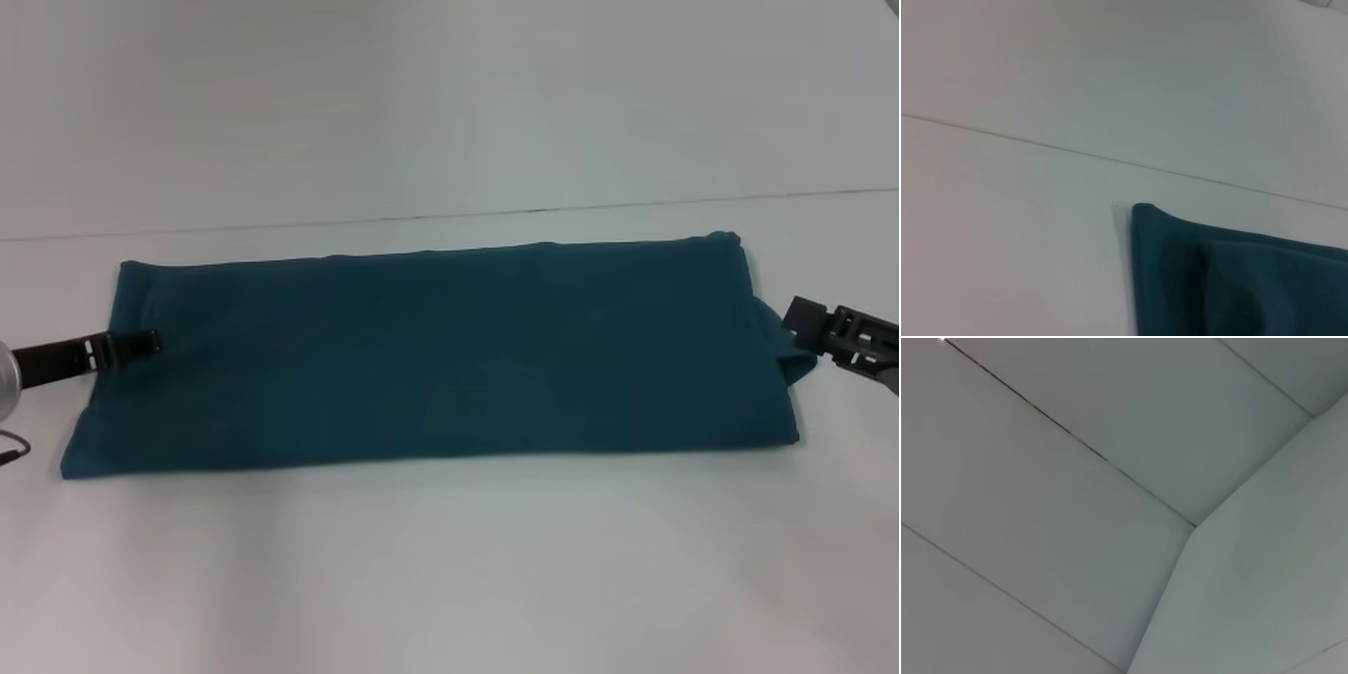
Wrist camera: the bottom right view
Query: Checking: how far is point (1037, 338) from my camera right now? Use cm. Round it. Answer in JSON.
Result: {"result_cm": 120}
Query: depth from camera for point (1244, 527)
Use cm. Round it. Answer in JSON.
Result: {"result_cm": 103}
Query: Camera distance of point (935, 627)? Use cm. Round it. Answer in JSON.
Result: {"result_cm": 104}
Query: More than 60 centimeters between the camera and point (1084, 364)? Answer in JSON.
Result: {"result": true}
Query: What distance separates point (917, 669) from the camera? Use cm. Round it. Answer in JSON.
Result: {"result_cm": 99}
Query: distance camera point (978, 389)
Use cm. Round it. Answer in JSON.
Result: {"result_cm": 128}
Query: 200 centimeters — is point (943, 616) closer than that to the camera? Answer in JSON.
Result: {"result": true}
